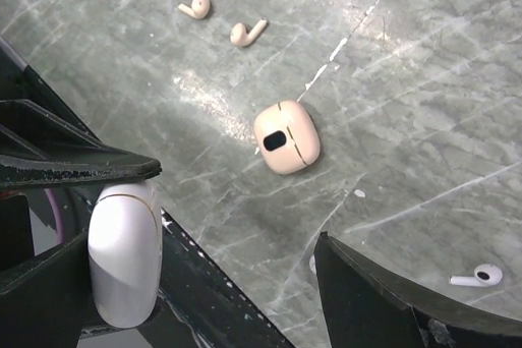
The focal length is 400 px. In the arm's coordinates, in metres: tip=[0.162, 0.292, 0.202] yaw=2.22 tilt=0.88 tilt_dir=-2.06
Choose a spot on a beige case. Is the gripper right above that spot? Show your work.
Beige case: at (285, 131)
Spot straight below the gripper: (325, 195)
Error right in the image ≈ -0.024 m
Error up in the image ≈ 0.050 m
Image right, in the arm's axes = (cos(yaw), sin(yaw)) = (cos(2.22), sin(2.22)) = (-0.605, 0.797)
Image up, in the arm's axes = (-sin(yaw), cos(yaw)) = (-0.797, -0.605)
Move = error right × image right + error up × image up = -0.024 × (-0.605, 0.797) + 0.050 × (-0.797, -0.605) = (-0.025, -0.049) m
Goal = tip + move = (0.162, 0.292) + (-0.025, -0.049) = (0.137, 0.243) m
Distance to move = √((-0.025)² + (-0.049)²) = 0.055 m
Lined up (within 0.02 m)? 0.055 ≥ 0.02, so no
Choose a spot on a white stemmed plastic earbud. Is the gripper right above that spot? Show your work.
White stemmed plastic earbud: at (488, 276)
Spot straight below the gripper: (325, 195)
Error right in the image ≈ 0.112 m
Error up in the image ≈ -0.047 m
Image right, in the arm's axes = (cos(yaw), sin(yaw)) = (cos(2.22), sin(2.22)) = (-0.605, 0.797)
Image up, in the arm's axes = (-sin(yaw), cos(yaw)) = (-0.797, -0.605)
Move = error right × image right + error up × image up = 0.112 × (-0.605, 0.797) + (-0.047) × (-0.797, -0.605) = (-0.030, 0.118) m
Goal = tip + move = (0.162, 0.292) + (-0.030, 0.118) = (0.132, 0.410) m
Distance to move = √((-0.030)² + 0.118²) = 0.122 m
Lined up (within 0.02 m)? 0.122 ≥ 0.02, so no
